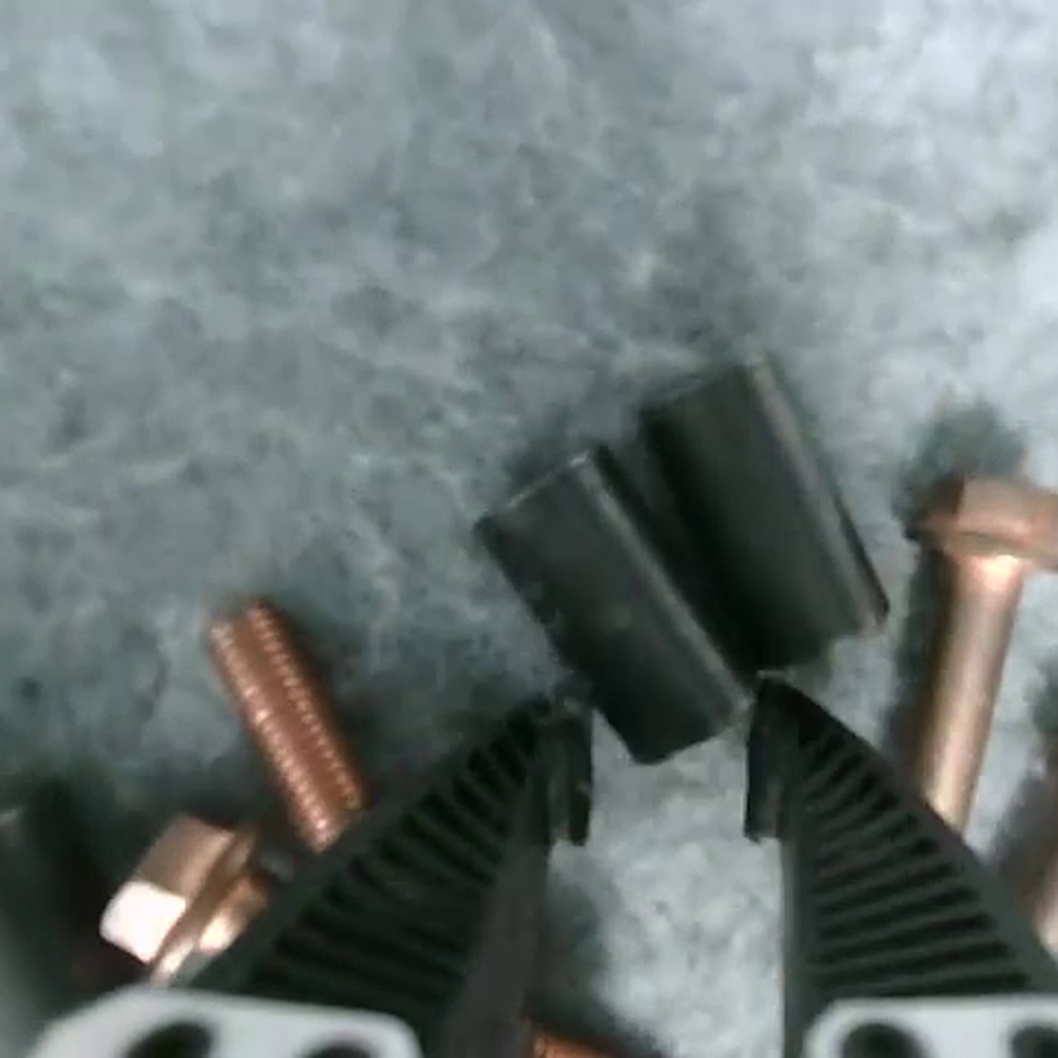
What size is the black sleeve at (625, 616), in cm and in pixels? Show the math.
Actual size ~ 3.3 cm
Edge pixels: (538, 481), (706, 740)
Apparent size = sqrt((706 - 538)**2 + (740 - 481)**2) = 309 px
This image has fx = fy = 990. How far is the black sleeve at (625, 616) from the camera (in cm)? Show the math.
Distance from the camera = focal length * actual size / apparent size = 990 * 3.3 / 309 = 10.6 cm
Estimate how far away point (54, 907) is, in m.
0.10
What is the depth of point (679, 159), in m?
0.12
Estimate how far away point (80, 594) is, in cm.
10.9
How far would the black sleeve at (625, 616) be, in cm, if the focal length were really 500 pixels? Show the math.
Distance from the camera = focal length * actual size / apparent size = 500 * 3.3 / 309 = 5.3 cm
